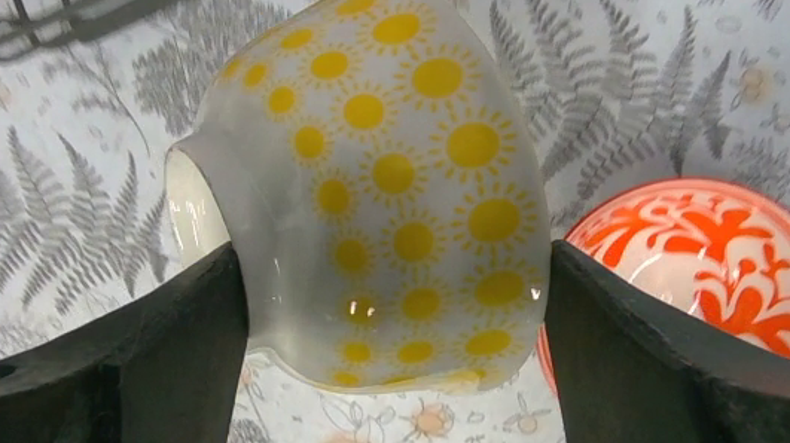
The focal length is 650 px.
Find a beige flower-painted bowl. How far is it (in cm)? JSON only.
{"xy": [356, 162], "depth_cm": 12.8}
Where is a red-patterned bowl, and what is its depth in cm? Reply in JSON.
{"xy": [694, 237], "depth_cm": 28.2}
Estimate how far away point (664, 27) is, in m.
0.297
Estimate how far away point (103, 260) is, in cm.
34.8
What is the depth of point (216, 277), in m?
0.121
